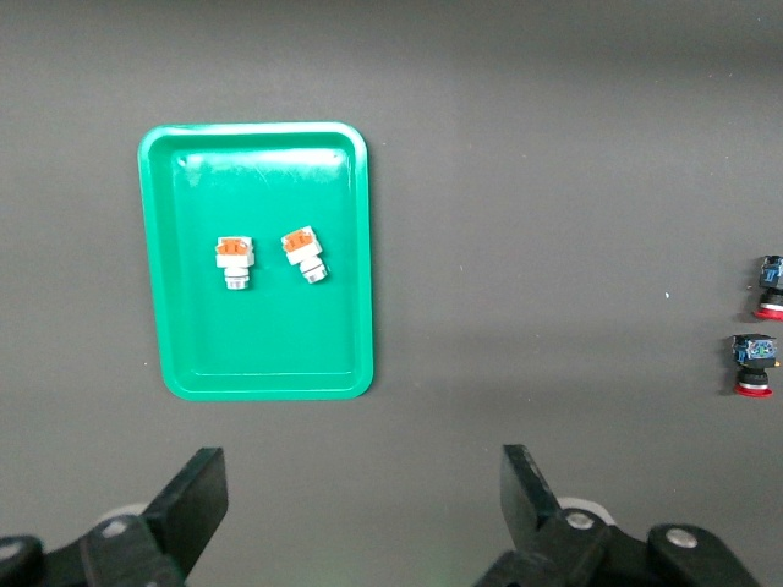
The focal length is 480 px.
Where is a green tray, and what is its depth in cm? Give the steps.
Position in the image: (286, 336)
Edges: (252, 123), (260, 399)
Span in pixels = √((260 - 252)² + (399 - 123)²) = 276 px
Real span ≈ 33.4 cm
Distance = focal length · real span / span in pixels = 480 · 33.4 / 276 = 58.1 cm
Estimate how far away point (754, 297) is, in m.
0.59
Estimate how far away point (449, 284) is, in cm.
59.4
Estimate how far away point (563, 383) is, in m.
0.62
